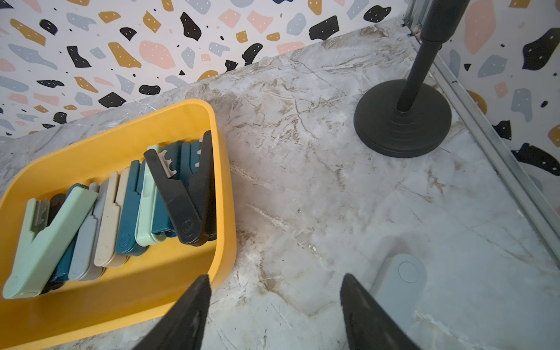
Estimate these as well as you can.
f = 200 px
The box @ (121,302), left or right of the fingertips, and how much? Answer in centimetres. Return JSON. Use signs: + is right.
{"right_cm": -20.7}
The box @ (121,302) — how far ahead of the fingertips along the approach axis? Answer in centimetres. Return JSON.
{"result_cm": 9.7}
Would the jaws have to travel up or down in the wrist-cam image to be aimed directly at the box @ (121,302)? Return JSON.
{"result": "down"}
